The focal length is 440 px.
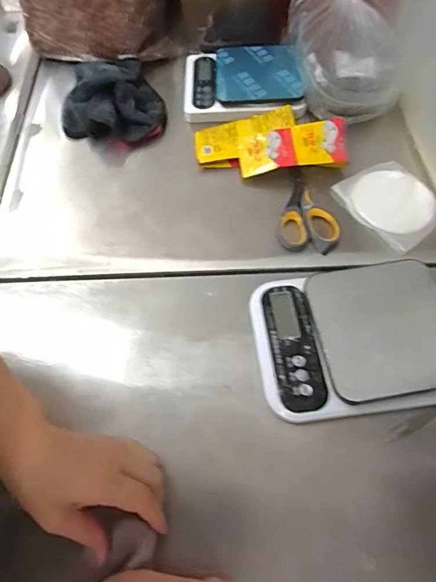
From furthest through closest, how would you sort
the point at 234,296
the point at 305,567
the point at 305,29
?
the point at 305,29 → the point at 234,296 → the point at 305,567

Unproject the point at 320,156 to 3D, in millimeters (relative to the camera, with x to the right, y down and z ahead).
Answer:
(130, -170, 544)

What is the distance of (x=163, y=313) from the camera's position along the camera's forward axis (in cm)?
49.2

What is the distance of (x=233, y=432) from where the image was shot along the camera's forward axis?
44.1 centimetres

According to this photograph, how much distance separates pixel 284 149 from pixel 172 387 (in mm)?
325

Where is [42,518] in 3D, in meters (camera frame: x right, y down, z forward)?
(-0.135, 0.173, 0.352)

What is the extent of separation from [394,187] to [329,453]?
1.070 ft

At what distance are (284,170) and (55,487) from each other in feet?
1.38

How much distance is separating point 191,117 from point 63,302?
317mm

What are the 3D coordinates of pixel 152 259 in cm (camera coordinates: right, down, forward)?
(-7.7, -3.7, 51.7)

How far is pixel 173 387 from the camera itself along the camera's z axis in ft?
1.49

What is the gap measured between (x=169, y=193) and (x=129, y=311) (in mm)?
174

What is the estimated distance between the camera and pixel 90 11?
60.0 cm

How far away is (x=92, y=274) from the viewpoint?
0.51 m

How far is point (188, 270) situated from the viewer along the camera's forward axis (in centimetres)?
51.2

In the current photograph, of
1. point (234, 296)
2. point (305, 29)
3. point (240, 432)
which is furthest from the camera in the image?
point (305, 29)

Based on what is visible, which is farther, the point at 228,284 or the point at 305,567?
the point at 228,284

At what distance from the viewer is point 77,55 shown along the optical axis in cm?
65.2

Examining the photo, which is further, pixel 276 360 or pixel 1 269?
pixel 1 269

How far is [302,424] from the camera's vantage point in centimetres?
43.8

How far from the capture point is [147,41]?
64.5cm

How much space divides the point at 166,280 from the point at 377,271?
0.770 ft

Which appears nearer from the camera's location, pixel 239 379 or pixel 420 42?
pixel 239 379
